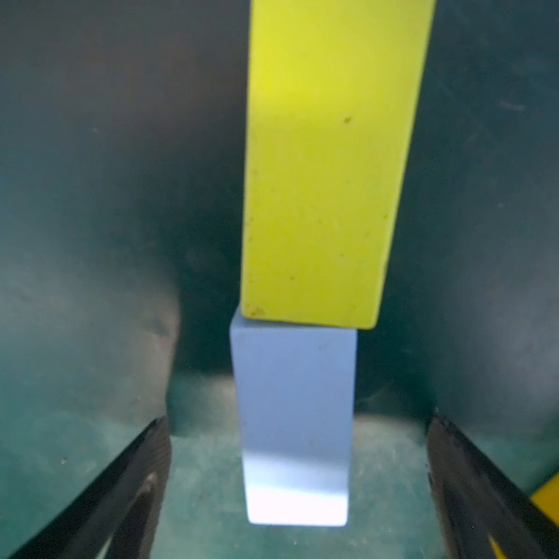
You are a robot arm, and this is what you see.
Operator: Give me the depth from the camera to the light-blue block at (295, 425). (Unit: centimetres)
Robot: 7.8 centimetres
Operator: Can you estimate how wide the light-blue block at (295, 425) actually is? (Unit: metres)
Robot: 0.028 metres
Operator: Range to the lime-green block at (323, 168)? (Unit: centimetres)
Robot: 5.8 centimetres
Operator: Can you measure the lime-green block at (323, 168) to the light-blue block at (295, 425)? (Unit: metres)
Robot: 0.057 metres
